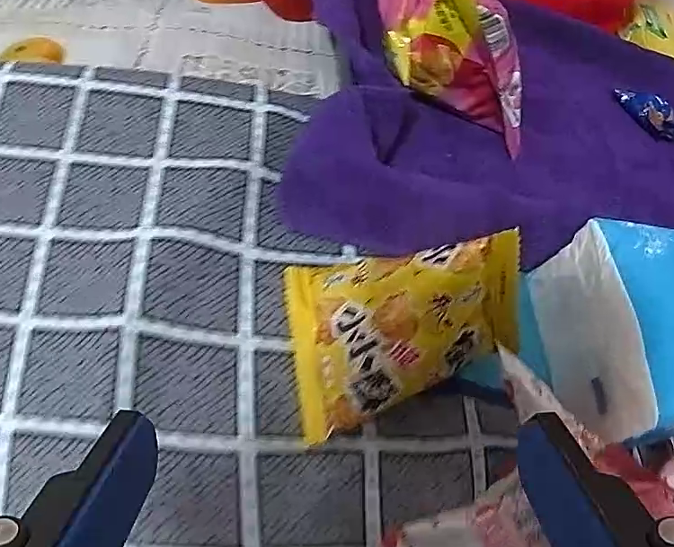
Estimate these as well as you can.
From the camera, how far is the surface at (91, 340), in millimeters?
179 millimeters
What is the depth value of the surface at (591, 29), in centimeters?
35.7 centimeters
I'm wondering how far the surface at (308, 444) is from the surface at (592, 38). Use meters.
0.359 meters
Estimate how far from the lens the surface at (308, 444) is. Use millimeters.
181 millimeters
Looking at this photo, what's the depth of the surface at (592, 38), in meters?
0.359 meters
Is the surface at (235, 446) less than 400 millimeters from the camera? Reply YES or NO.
YES
